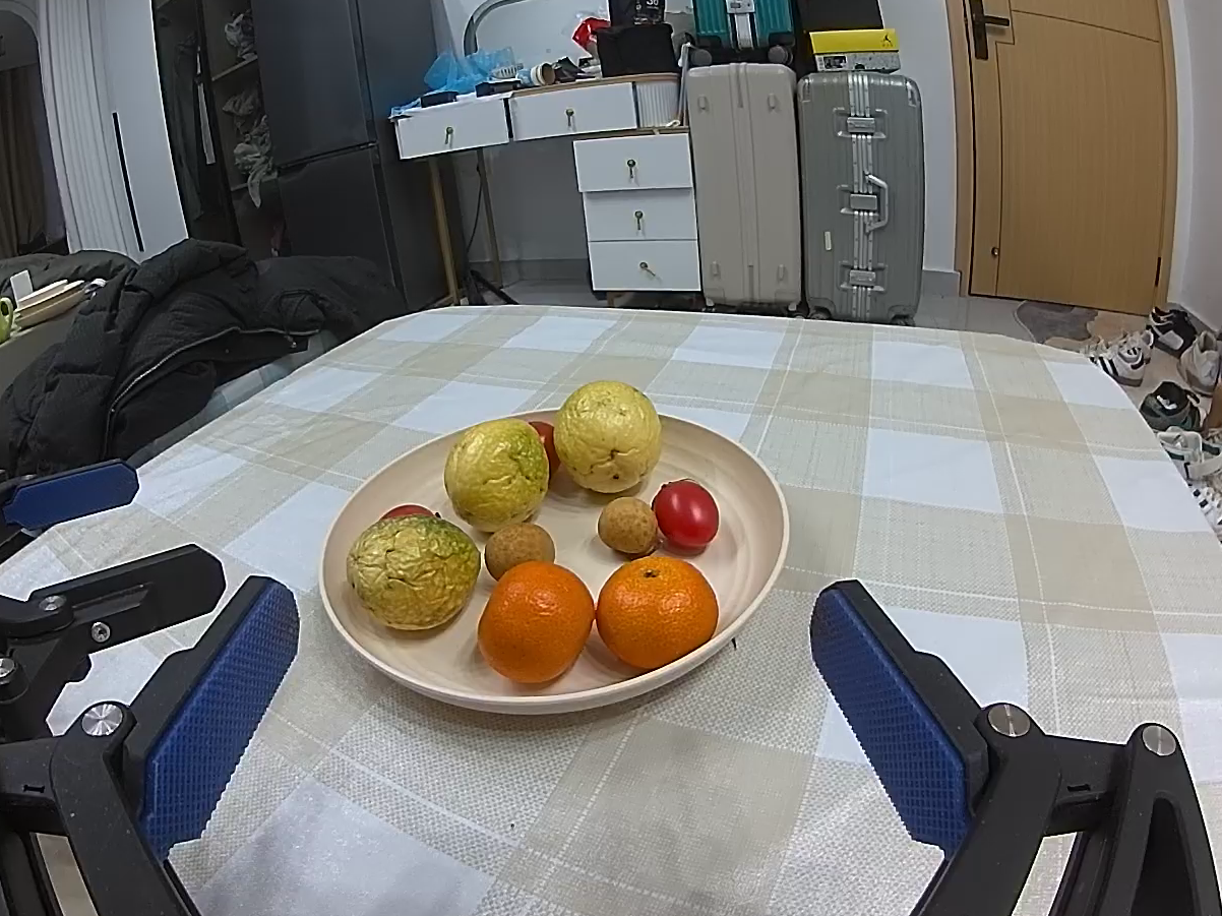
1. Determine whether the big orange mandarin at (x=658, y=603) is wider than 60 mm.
No
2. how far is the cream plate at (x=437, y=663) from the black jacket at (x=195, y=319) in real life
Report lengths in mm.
758
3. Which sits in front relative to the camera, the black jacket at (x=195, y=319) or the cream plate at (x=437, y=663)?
cream plate
